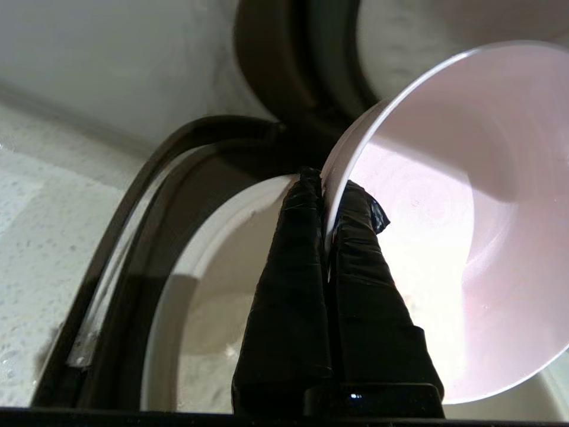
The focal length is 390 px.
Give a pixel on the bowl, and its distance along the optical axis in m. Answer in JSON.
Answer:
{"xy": [526, 208], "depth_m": 0.155}

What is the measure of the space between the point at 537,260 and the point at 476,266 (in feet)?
0.072

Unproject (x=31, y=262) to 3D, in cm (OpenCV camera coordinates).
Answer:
(-16.7, 3.2, 25.4)

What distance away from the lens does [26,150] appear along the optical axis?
28.9 centimetres

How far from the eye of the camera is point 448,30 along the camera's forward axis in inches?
5.50

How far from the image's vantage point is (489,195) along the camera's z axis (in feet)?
0.517

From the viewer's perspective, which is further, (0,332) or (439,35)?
(0,332)

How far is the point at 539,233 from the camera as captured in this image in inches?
5.99

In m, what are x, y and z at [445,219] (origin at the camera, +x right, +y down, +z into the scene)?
(0.067, 0.003, 0.161)

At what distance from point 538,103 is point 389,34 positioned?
0.057 m

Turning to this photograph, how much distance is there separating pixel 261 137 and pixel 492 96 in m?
0.114

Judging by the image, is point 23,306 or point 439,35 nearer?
point 439,35

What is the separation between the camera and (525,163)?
0.486 ft

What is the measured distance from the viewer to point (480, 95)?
13.4 cm

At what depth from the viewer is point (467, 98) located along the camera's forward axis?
138 millimetres

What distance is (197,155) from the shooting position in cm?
18.6

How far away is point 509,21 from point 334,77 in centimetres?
6.8
